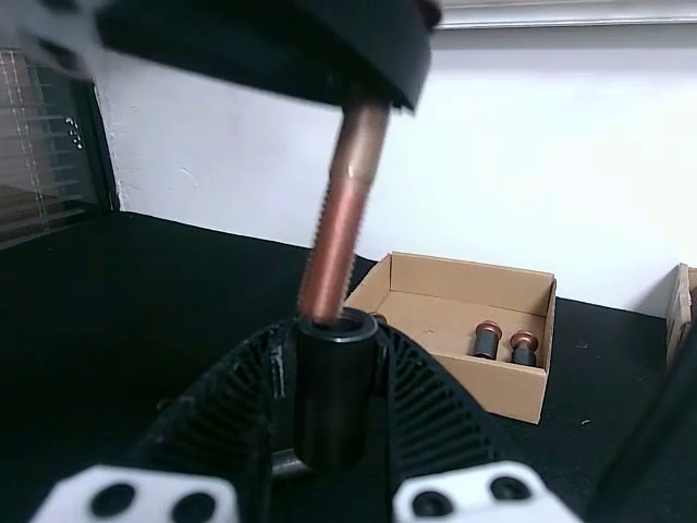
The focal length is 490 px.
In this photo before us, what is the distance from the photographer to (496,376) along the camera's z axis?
0.310 m

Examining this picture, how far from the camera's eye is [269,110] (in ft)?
1.820

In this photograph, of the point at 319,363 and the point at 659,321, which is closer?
the point at 319,363

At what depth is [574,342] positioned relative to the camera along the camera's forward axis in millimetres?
407

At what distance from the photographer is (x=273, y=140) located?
564 millimetres

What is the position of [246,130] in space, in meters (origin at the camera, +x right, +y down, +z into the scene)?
(-0.112, -0.145, 0.578)

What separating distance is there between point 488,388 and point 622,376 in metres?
0.120

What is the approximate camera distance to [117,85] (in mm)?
659

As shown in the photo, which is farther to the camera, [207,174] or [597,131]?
[207,174]

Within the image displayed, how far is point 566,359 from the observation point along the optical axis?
1.269ft

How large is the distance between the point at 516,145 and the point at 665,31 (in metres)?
0.134

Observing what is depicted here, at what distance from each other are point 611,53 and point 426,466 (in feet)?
1.357

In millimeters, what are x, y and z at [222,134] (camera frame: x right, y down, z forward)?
(-144, -144, 598)

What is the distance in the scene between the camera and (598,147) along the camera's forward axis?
0.413 m

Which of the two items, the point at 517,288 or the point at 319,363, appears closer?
the point at 319,363

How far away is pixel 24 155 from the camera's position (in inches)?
26.71

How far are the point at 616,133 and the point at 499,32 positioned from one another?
128 millimetres

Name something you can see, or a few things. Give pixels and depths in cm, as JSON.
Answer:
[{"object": "white wall", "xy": [566, 142], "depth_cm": 42.3}, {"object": "plain black sleeve", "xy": [330, 399], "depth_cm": 11.8}]
